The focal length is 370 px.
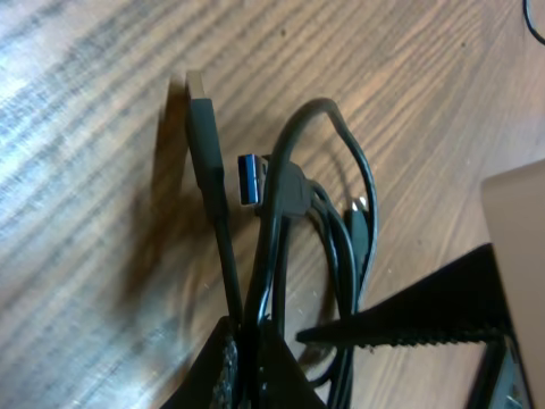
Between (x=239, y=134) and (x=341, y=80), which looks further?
(x=341, y=80)

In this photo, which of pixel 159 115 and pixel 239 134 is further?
pixel 239 134

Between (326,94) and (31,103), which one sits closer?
(31,103)

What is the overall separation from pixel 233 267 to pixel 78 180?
5.6 centimetres

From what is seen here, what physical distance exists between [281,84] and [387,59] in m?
0.10

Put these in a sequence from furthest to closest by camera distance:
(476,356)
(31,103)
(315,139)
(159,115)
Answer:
(476,356) > (315,139) > (159,115) > (31,103)

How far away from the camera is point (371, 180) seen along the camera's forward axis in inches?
8.25

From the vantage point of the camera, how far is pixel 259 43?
0.15 meters

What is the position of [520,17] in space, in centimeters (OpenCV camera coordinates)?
(27.8, -21.0, 42.8)

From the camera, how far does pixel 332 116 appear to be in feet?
0.59

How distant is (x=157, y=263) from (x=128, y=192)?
26mm

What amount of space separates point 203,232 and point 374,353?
16.3cm

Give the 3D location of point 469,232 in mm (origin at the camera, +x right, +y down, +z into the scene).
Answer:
(186, 26, 359)

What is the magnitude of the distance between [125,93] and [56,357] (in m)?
0.08

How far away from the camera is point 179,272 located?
0.13 m

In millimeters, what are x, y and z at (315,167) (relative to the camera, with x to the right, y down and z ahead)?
(21, -18, 182)

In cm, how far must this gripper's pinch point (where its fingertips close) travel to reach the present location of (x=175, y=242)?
4.8

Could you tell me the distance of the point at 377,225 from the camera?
0.23 m

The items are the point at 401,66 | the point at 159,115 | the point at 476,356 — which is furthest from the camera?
the point at 476,356

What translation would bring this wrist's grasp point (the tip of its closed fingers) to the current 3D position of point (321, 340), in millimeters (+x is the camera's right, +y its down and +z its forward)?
(25, 17, 44)

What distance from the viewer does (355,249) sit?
203mm

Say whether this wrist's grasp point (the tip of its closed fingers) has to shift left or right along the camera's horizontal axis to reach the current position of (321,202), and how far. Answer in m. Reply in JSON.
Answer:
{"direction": "right", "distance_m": 0.030}

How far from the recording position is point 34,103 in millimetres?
94

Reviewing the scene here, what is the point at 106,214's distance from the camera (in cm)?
11.0

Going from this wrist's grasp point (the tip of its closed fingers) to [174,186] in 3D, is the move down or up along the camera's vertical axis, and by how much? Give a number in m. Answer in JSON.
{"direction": "up", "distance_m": 0.040}

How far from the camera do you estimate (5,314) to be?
0.09m

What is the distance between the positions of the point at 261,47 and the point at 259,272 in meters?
0.10
